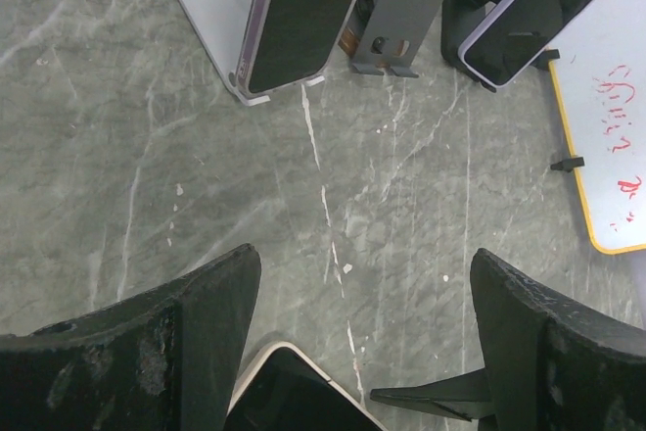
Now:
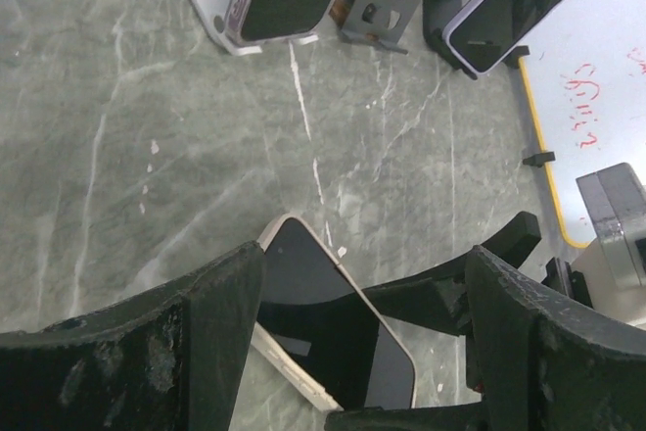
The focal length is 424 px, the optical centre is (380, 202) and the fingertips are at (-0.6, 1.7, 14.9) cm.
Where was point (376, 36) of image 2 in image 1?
[387, 64]
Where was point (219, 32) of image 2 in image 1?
[233, 86]
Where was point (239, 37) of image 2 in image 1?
[247, 92]
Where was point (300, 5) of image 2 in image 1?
[303, 56]
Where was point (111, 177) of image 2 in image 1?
[144, 218]
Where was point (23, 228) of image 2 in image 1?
[79, 263]
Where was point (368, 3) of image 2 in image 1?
[376, 36]
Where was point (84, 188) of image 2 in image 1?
[124, 228]
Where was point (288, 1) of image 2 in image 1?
[291, 55]
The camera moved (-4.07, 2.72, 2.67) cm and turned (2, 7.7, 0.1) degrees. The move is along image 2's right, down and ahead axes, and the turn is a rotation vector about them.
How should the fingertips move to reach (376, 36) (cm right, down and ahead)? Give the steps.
Match in image 1: (387, 64)
Lens distortion: small
Without the rotation = (387, 64) rotated by (-2, -7.7, -0.1) degrees = (330, 79)
Shift in x = 330 - 376 = -46 px
Pixels from centre = 330 - 380 = -50 px
Depth = (focal length * move right - pixels from centre * move ahead) / shift = (424 * (-4.07) - (-50) * 2.67) / (-46) = (-1725.68 - (-133.5)) / (-46) = -1592.18 / (-46) = 34.6 cm
Right of the camera = (x - centre x) * depth / focal length = (376 - 380) * 34.6 / 424 = -0.3 cm
Down from the camera = (y - centre y) * depth / focal length = (36 - 202) * 34.6 / 424 = -13.5 cm
From the fingertips = (right, down, depth) - fingertips = (-0.3, -13.5, 34.6) - (-0.6, 1.7, 14.9) = (0.3, -15.2, 19.7) cm
Would the fingertips close on that exact spot? no
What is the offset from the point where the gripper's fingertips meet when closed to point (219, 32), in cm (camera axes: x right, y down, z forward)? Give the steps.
Match in image 1: (233, 86)
Lens distortion: small
Without the rotation = (233, 86) rotated by (-2, -7.7, -0.1) degrees = (167, 96)
Shift in y = 96 - 32 = 64 px
Pixels from centre = 96 - 202 = -106 px
Depth = (focal length * move down - pixels from centre * move ahead) / shift = (424 * 2.72 - (-106) * 2.67) / 64 = (1153.28 - (-283.02)) / 64 = 1436.3 / 64 = 22.4 cm
Right of the camera = (x - centre x) * depth / focal length = (219 - 380) * 22.4 / 424 = -8.5 cm
Down from the camera = (y - centre y) * depth / focal length = (32 - 202) * 22.4 / 424 = -9.0 cm
From the fingertips = (right, down, depth) - fingertips = (-8.5, -9.0, 22.4) - (-0.6, 1.7, 14.9) = (-7.9, -10.7, 7.5) cm
Would the fingertips close on that exact spot? no
